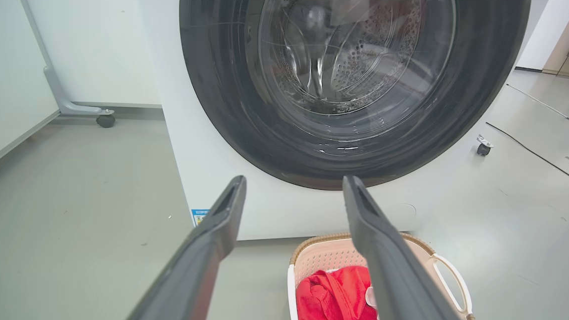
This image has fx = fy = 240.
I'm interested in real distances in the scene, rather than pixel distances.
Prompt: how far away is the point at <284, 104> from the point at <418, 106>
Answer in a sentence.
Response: It comes to 234 mm.

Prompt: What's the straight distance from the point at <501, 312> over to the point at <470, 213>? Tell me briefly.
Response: ~336 mm

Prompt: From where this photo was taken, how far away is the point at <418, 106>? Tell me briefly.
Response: 422 mm or so.

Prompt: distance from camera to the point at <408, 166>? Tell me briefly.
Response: Maybe 452 mm.

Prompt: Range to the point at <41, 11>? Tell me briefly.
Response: Looks like 825 mm.

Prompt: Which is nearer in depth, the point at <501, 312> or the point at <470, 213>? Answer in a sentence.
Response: The point at <501, 312> is closest.

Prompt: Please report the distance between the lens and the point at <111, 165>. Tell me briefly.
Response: 832 mm or so.

